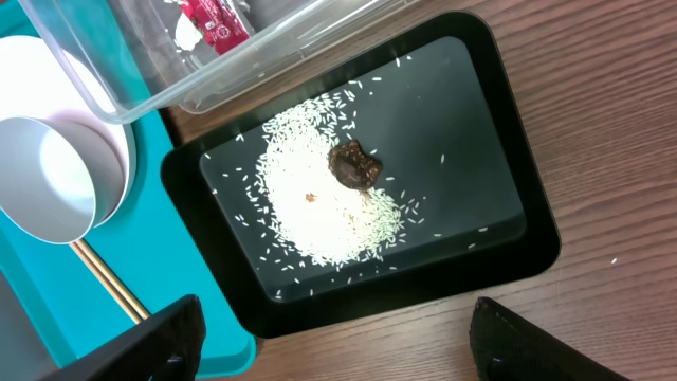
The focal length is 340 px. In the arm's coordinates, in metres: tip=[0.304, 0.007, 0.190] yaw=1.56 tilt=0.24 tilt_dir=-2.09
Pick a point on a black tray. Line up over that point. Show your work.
Black tray: at (438, 110)
Where the gripper would land: (388, 160)
Gap right in the image ~ 0.036 m
Gap up in the image ~ 0.040 m
Image right, in the arm's axes = (cos(yaw), sin(yaw)) = (cos(1.56), sin(1.56)) = (0.011, 1.000)
Image up, in the arm's axes = (-sin(yaw), cos(yaw)) = (-1.000, 0.011)
Move = gap right * image right + gap up * image up = 0.036 * (0.011, 1.000) + 0.040 * (-1.000, 0.011) = (-0.040, 0.036) m
Goal = tip + move = (0.304, 0.007) + (-0.040, 0.036) = (0.264, 0.043) m
Distance to move = sqrt((-0.040)**2 + 0.036**2) = 0.054 m
Lined up to begin with (within 0.02 m)? 0.054 >= 0.02, so no
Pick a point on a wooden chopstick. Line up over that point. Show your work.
Wooden chopstick: at (107, 285)
Where the gripper would land: (388, 160)
Gap right in the image ~ -0.307 m
Gap up in the image ~ -0.160 m
Image right, in the arm's axes = (cos(yaw), sin(yaw)) = (cos(1.56), sin(1.56)) = (0.011, 1.000)
Image up, in the arm's axes = (-sin(yaw), cos(yaw)) = (-1.000, 0.011)
Move = gap right * image right + gap up * image up = -0.307 * (0.011, 1.000) + (-0.160) * (-1.000, 0.011) = (0.157, -0.309) m
Goal = tip + move = (0.304, 0.007) + (0.157, -0.309) = (0.461, -0.302) m
Distance to move = sqrt(0.157**2 + (-0.309)**2) = 0.347 m
Lined up to begin with (within 0.02 m)? 0.347 >= 0.02, so no
